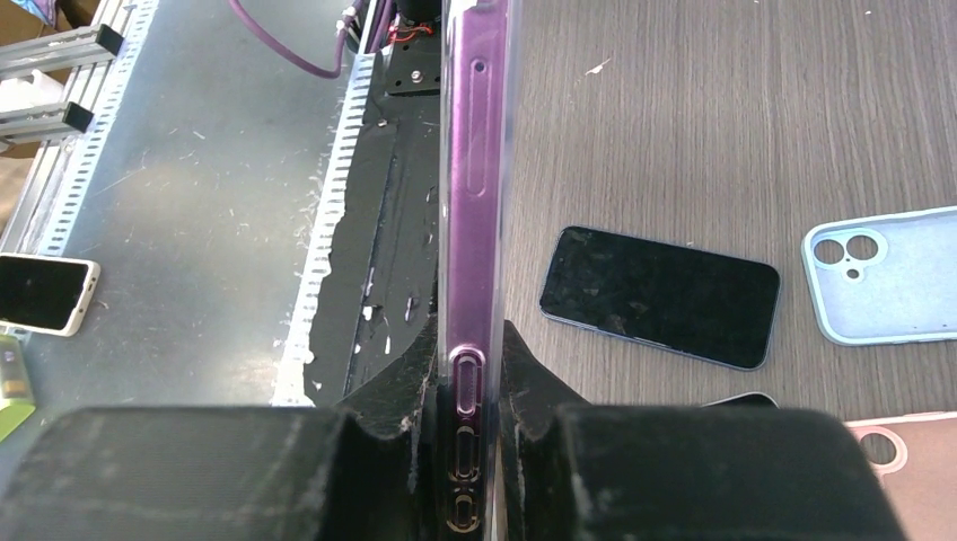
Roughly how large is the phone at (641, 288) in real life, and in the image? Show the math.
Actual size ≈ 14.4 cm
Edges: (550, 266), (772, 321)
Size in pixels = √((772 - 550)² + (321 - 266)²) = 229 px
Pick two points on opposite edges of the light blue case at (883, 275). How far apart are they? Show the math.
Actual size ≈ 7.7 cm
Edges: (877, 217), (891, 342)
Size in pixels = √((891 - 877)² + (342 - 217)²) = 126 px
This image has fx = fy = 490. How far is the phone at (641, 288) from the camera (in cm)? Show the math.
Distance from the camera = focal length × actual size / size in pixels = 490 × 14.4 / 229 = 30.8 cm
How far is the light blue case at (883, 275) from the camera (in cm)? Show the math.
Distance from the camera = focal length × actual size / size in pixels = 490 × 7.7 / 126 = 29.9 cm
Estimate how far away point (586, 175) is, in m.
0.373
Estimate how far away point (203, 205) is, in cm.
49.3
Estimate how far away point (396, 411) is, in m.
0.076
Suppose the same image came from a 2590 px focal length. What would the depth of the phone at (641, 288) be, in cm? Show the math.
Distance from the camera = focal length × actual size / size in pixels = 2590 × 14.4 / 229 = 162.9 cm
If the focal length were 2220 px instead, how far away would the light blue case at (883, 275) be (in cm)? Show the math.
Distance from the camera = focal length × actual size / size in pixels = 2220 × 7.7 / 126 = 135.7 cm
